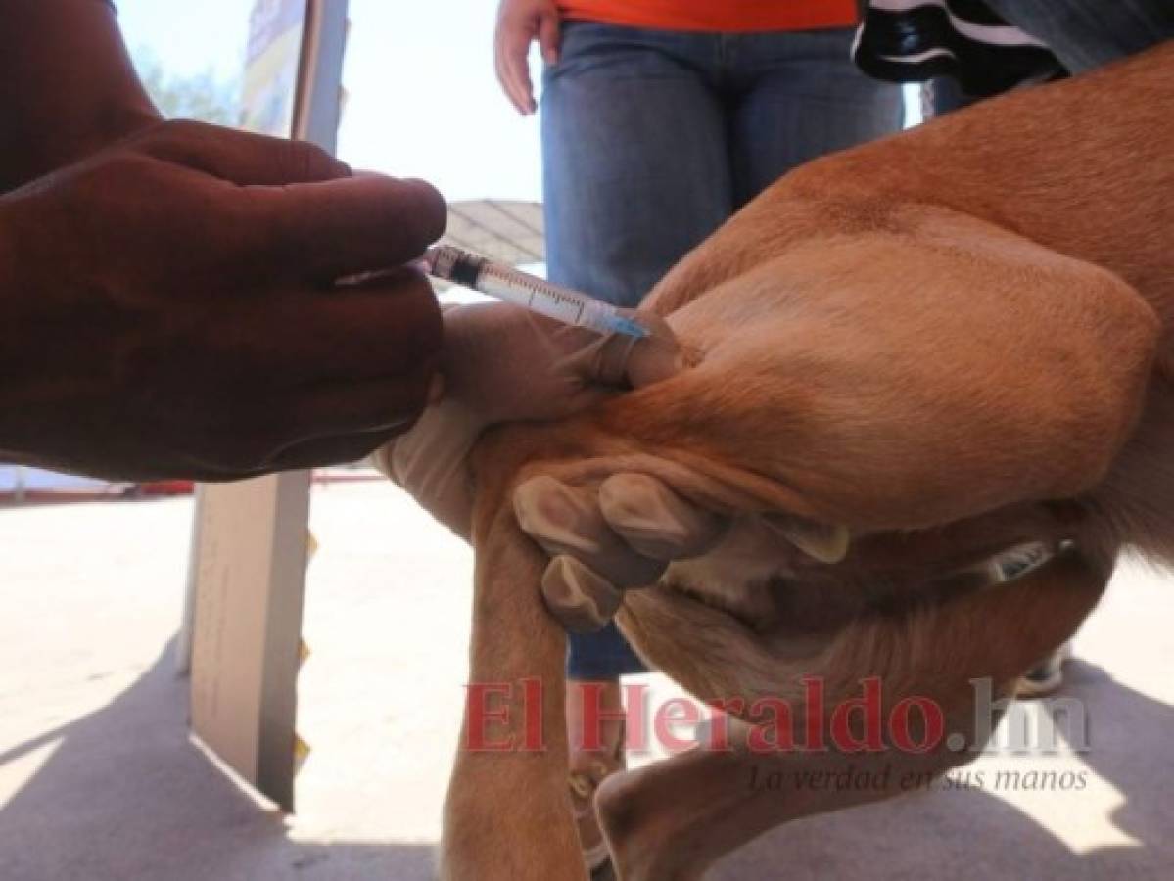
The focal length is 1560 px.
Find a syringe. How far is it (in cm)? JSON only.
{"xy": [526, 290], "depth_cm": 46.4}
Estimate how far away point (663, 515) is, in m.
0.43
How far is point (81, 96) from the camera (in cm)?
47.4
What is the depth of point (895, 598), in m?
0.55
